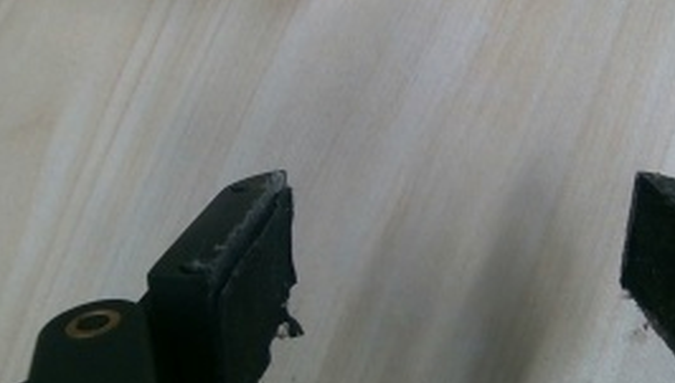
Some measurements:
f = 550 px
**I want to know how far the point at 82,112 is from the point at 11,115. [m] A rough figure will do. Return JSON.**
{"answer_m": 0.02}

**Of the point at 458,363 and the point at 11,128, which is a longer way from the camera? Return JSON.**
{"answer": "point at 11,128"}

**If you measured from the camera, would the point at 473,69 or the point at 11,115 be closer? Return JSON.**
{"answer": "point at 473,69"}

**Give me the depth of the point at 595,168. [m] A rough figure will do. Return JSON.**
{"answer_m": 0.13}

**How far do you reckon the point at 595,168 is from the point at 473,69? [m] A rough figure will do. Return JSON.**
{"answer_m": 0.04}

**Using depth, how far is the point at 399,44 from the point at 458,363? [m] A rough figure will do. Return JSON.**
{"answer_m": 0.08}

